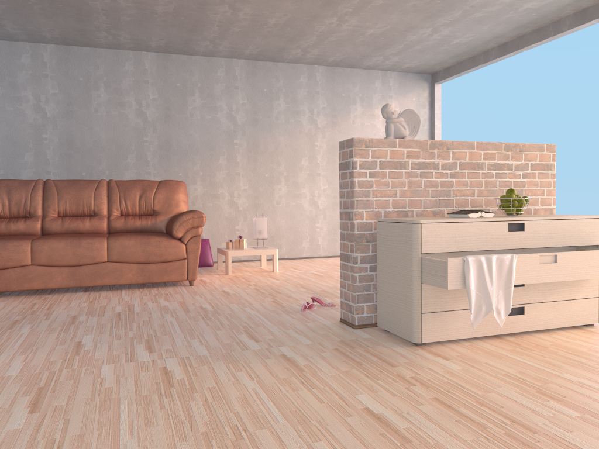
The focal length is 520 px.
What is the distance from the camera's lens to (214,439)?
60.5 inches

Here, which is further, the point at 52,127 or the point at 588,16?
the point at 52,127

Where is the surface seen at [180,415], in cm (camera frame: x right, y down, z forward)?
(-39, 63, 171)

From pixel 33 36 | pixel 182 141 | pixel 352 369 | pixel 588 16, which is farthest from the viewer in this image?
pixel 182 141

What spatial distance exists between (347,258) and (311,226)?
3721 millimetres

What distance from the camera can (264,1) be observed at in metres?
4.52

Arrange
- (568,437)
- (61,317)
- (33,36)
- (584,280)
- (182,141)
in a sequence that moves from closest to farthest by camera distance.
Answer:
(568,437)
(584,280)
(61,317)
(33,36)
(182,141)

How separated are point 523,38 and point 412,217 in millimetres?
3726

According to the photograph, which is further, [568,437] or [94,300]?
[94,300]

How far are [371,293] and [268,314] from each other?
729mm

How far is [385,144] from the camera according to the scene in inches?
114

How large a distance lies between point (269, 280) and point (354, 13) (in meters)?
2.61

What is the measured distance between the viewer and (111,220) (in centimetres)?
483

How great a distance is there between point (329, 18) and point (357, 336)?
11.2 feet

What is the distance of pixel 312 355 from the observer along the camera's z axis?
2.39 meters

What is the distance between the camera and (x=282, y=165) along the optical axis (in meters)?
6.52

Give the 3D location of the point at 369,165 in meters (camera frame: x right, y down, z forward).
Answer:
(0.39, -0.33, 2.88)

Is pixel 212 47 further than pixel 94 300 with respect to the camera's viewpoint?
Yes

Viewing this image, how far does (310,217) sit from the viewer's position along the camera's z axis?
667 centimetres

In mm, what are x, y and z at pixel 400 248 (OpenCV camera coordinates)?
(507, 121, 2591)

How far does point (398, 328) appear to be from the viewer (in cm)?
263

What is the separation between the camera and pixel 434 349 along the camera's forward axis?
2.45 m

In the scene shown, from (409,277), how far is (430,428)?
3.30 feet
